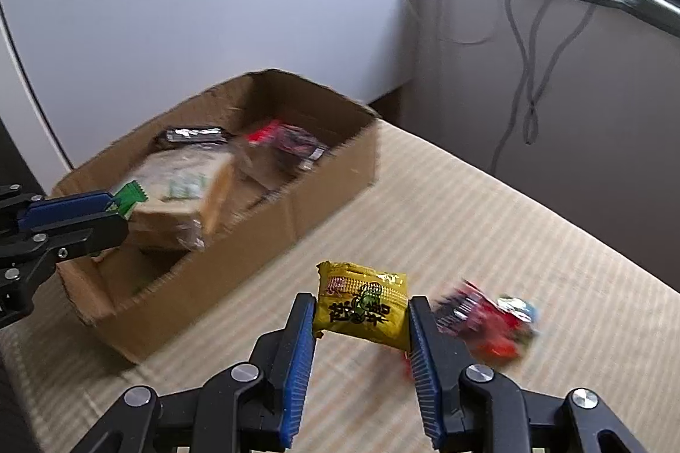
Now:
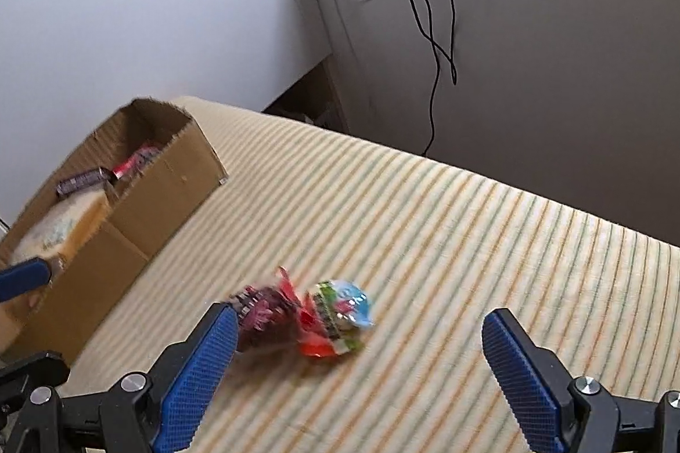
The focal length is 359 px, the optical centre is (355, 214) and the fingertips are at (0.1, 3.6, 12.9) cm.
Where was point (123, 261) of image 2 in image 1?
[272, 238]
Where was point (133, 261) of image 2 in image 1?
[280, 240]
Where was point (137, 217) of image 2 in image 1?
[307, 197]
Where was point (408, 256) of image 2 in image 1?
[552, 286]
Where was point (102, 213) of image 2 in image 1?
[236, 178]
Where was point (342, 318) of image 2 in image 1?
[525, 327]
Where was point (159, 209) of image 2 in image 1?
[325, 194]
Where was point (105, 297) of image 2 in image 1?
[241, 273]
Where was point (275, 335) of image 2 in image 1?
[478, 335]
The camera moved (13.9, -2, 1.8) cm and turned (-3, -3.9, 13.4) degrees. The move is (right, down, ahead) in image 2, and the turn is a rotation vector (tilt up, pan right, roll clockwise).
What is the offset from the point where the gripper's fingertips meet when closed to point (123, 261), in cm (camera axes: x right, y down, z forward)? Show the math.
Same point in image 1: (272, 238)
Lens distortion: too large to triangulate
Depth ≈ 22.6 cm
Right of the camera ≈ -17.4 cm
Down from the camera ≈ 3.5 cm
From the fingertips = (right, down, depth) - fingertips = (-17.4, 3.5, 22.6) - (0.1, 3.6, 12.9) = (-17.5, -0.1, 9.7) cm
Between the fingers? no
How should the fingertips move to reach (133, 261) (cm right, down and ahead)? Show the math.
Same point in image 1: (280, 240)
Lens distortion: too large to triangulate
Depth ≈ 23.4 cm
Right of the camera ≈ -16.9 cm
Down from the camera ≈ 3.6 cm
From the fingertips = (right, down, depth) - fingertips = (-16.9, 3.6, 23.4) - (0.1, 3.6, 12.9) = (-17.0, 0.0, 10.5) cm
Between the fingers? no
